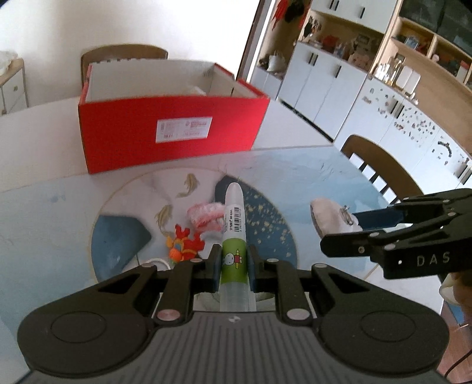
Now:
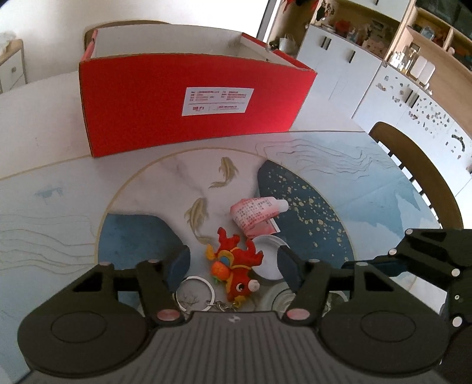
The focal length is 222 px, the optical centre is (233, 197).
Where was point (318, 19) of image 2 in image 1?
[305, 36]
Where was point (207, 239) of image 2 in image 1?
[170, 234]
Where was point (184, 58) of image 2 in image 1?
[153, 99]
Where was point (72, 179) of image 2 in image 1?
[73, 189]
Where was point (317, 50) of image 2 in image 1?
[305, 67]
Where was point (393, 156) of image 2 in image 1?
[367, 166]
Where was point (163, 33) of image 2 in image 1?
[146, 67]
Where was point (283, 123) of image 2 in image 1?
[243, 143]
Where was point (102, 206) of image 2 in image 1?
[95, 209]
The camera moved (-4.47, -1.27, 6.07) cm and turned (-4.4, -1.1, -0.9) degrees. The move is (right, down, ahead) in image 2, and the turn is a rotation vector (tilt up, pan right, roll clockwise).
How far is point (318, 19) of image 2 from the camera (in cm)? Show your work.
Same point in image 1: (305, 36)
Lens distortion: too large to triangulate
Estimated depth: about 173.3 cm
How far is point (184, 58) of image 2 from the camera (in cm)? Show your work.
Same point in image 1: (153, 99)
Lens distortion: too large to triangulate
Estimated depth: about 15.9 cm
